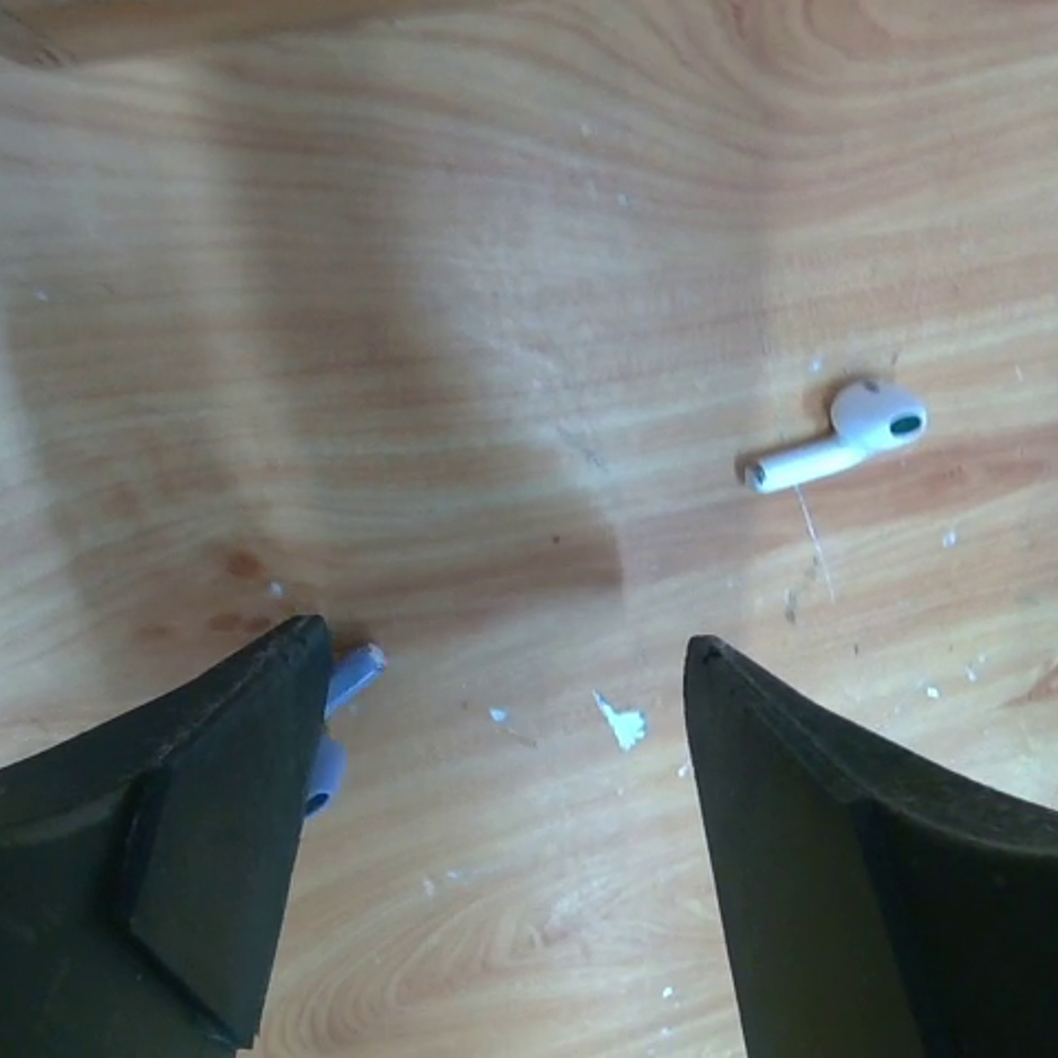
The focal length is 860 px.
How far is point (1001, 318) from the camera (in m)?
0.17
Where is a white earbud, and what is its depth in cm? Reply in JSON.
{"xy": [878, 417], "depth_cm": 15.2}
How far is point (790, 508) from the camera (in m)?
0.17
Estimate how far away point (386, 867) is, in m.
0.18
